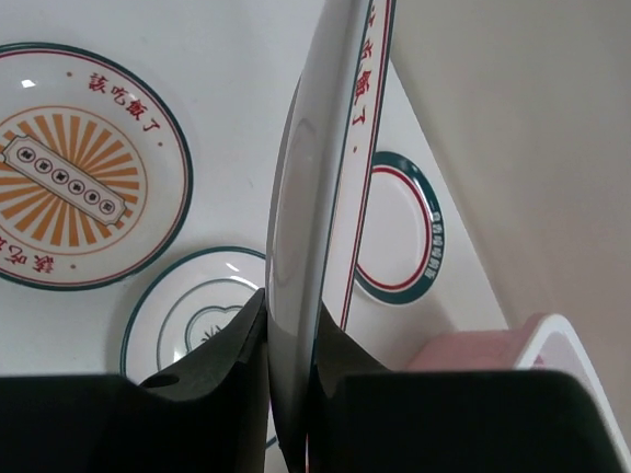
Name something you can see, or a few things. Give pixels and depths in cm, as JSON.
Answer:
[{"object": "sunburst plate", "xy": [329, 161], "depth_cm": 9.3}]

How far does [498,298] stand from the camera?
64.1 centimetres

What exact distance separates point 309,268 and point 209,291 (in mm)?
289

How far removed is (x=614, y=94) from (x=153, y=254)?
45.5 centimetres

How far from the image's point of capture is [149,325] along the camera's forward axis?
0.33 m

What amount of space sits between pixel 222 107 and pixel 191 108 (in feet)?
0.10

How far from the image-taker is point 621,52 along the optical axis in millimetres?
406

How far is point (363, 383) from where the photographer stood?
0.110ft

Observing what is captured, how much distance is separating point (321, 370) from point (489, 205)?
1.829ft

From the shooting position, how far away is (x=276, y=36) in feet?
1.46

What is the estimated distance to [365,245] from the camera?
1.577 ft

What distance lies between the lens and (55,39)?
31.8cm

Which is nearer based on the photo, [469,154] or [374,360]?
[374,360]

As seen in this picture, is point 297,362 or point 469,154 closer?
point 297,362

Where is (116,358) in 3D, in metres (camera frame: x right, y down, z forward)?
(-0.150, 0.092, 0.319)

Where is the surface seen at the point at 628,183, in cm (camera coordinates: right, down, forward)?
(32.7, -5.6, 45.8)

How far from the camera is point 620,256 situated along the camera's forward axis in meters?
0.50
